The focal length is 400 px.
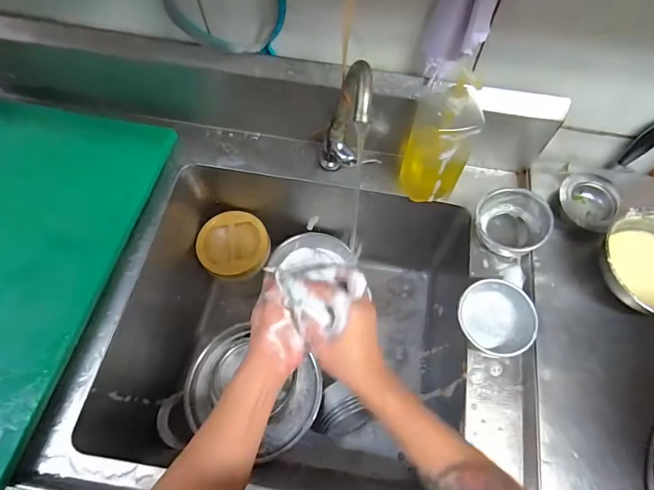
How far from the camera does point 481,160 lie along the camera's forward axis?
0.702m

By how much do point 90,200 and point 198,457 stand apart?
0.489 meters

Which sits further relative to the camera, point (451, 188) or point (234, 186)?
point (234, 186)

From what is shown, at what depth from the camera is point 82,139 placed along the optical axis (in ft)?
2.394

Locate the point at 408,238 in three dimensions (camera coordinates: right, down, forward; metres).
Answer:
(0.188, -0.016, 0.904)

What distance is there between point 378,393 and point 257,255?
0.469 m

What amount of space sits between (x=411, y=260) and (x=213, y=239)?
437 millimetres

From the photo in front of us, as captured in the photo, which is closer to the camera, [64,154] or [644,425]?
[644,425]

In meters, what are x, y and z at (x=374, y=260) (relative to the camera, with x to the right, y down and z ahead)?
(0.115, 0.038, 0.946)

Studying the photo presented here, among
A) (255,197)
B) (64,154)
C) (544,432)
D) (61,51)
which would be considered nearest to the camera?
(544,432)

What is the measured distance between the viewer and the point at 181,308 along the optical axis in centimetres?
81.9

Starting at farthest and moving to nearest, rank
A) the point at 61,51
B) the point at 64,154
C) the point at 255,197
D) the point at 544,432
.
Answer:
the point at 255,197 → the point at 64,154 → the point at 61,51 → the point at 544,432

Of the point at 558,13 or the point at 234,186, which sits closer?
the point at 558,13

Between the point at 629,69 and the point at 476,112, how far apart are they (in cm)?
27.1

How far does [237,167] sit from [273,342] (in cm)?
38.6

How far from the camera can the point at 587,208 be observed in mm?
636

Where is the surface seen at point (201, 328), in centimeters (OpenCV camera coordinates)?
(-27.1, 18.2, 87.9)

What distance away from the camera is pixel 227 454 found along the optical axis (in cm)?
36.6

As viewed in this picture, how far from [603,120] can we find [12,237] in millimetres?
956

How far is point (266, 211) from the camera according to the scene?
0.878 m

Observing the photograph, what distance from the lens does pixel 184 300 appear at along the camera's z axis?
0.822 metres

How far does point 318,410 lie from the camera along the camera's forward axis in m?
0.729

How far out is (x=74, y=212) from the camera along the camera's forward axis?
663 millimetres
